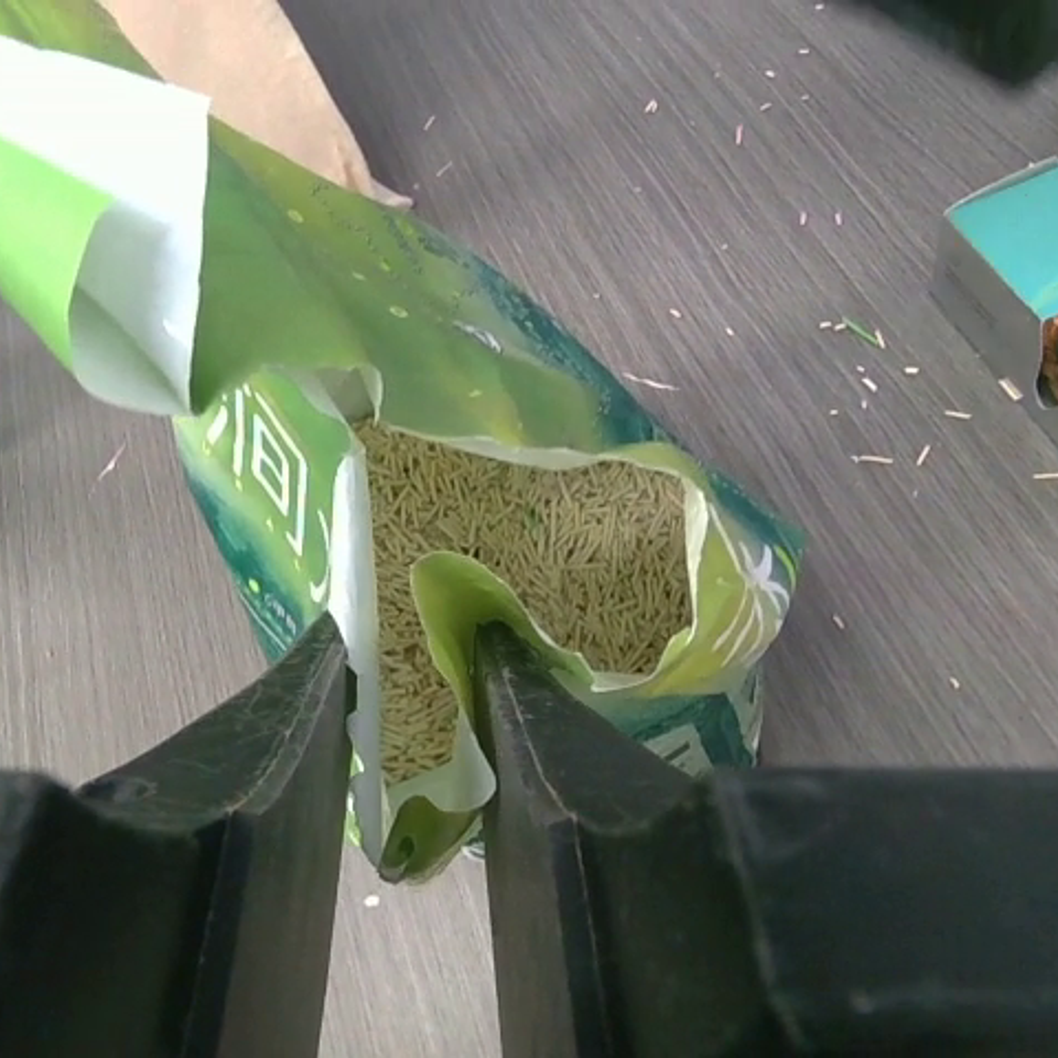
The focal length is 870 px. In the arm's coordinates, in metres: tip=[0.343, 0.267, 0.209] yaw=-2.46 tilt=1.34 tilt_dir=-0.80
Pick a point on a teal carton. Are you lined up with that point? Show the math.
Teal carton: at (1034, 247)
Where the gripper would land if it went straight down: (602, 797)
Error right in the image ≈ 0.165 m
Error up in the image ≈ 0.159 m
Image right, in the arm's axes = (cos(yaw), sin(yaw)) = (cos(-2.46), sin(-2.46)) = (-0.777, -0.630)
Image up, in the arm's axes = (-sin(yaw), cos(yaw)) = (0.630, -0.777)
Move = error right * image right + error up * image up = 0.165 * (-0.777, -0.630) + 0.159 * (0.630, -0.777) = (-0.028, -0.227) m
Target = tip + move = (0.343, 0.267) + (-0.028, -0.227) = (0.315, 0.040) m
Length of the move = sqrt((-0.028)^2 + (-0.227)^2) = 0.229 m
Lined up (within 0.02 m)? 0.229 >= 0.02, so no
